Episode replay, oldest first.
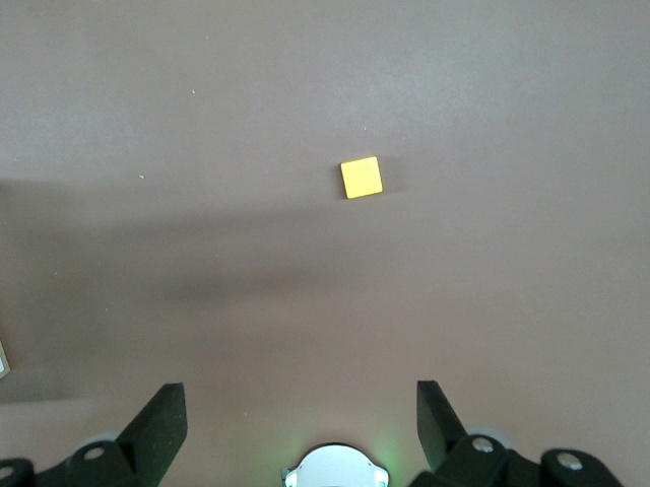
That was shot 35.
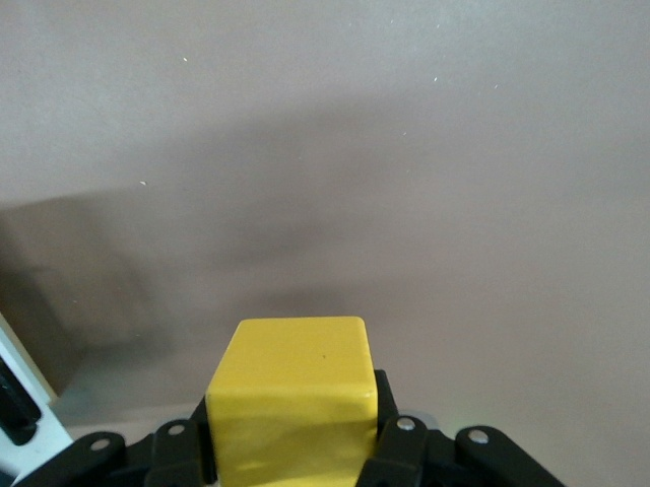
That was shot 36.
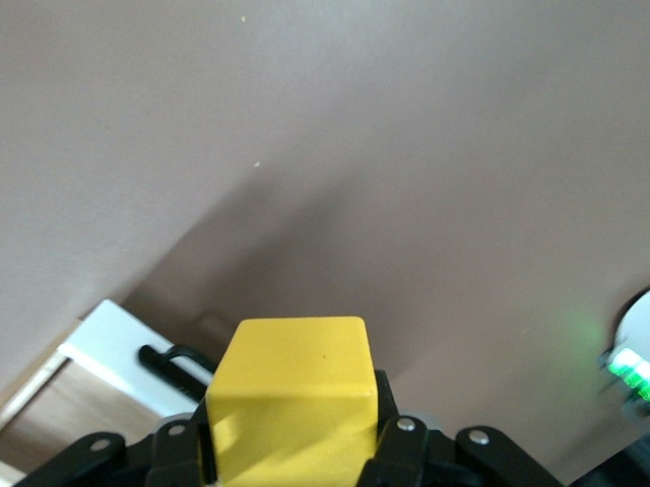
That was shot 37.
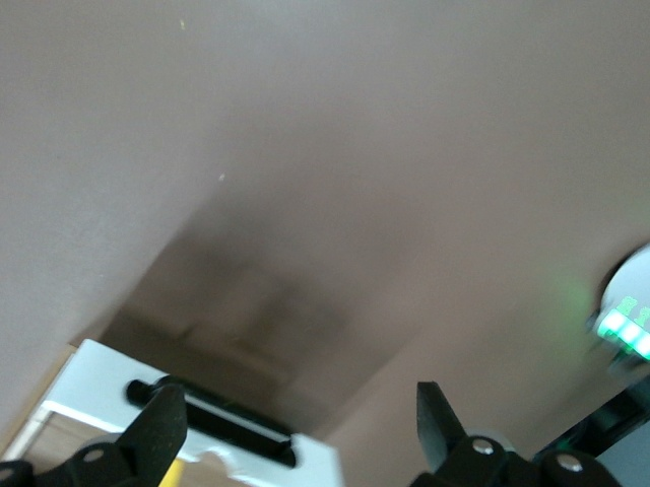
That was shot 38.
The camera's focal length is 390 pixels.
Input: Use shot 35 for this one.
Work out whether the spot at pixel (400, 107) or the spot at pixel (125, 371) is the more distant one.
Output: The spot at pixel (125, 371).
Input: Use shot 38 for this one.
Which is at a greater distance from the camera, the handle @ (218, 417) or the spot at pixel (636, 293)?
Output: The spot at pixel (636, 293).
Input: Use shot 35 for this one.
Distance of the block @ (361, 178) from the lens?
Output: ~54.3 cm.
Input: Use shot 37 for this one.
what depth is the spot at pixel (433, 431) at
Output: ~11.7 cm.
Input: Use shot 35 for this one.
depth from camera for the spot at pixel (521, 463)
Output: ~10.4 cm.
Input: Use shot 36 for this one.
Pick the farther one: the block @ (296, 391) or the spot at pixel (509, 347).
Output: The spot at pixel (509, 347).
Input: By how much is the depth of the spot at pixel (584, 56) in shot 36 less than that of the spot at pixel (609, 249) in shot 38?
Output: 18.4 cm.
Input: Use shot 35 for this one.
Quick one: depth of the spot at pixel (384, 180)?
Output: ~58.3 cm.
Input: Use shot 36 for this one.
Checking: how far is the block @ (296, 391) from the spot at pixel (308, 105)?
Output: ~34.3 cm.
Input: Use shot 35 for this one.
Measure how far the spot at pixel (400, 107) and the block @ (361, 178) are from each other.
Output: ~11.9 cm.
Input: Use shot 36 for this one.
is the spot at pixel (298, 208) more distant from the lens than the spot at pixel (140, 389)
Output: No.
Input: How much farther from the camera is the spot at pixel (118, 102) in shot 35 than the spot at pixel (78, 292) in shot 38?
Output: 9.6 cm.
